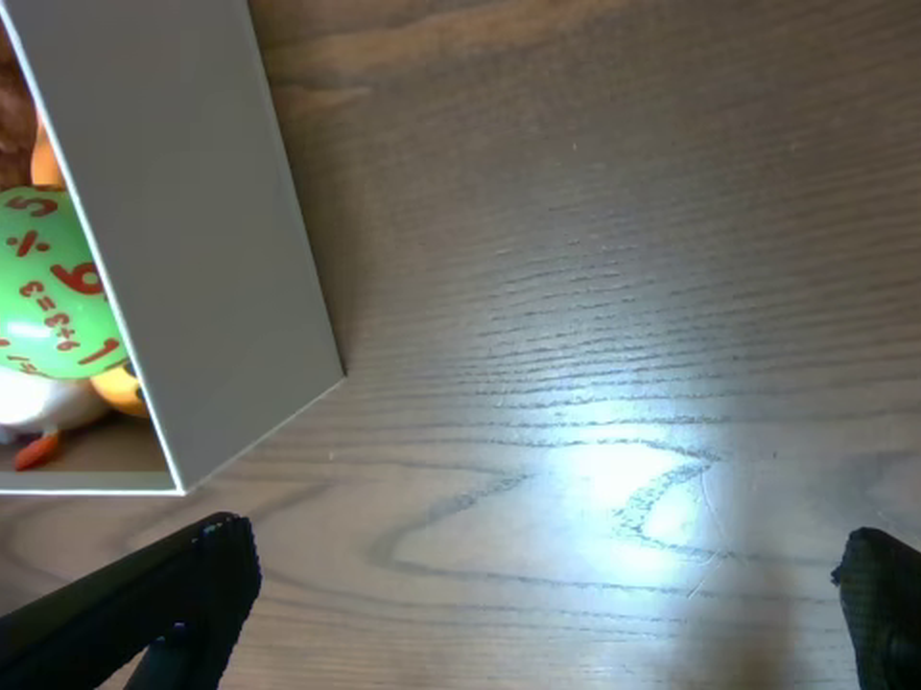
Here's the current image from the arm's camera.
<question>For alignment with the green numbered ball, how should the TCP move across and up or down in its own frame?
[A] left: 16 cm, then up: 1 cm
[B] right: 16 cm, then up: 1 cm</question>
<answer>[A]</answer>
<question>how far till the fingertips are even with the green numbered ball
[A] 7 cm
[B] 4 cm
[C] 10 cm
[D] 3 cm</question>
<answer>[C]</answer>
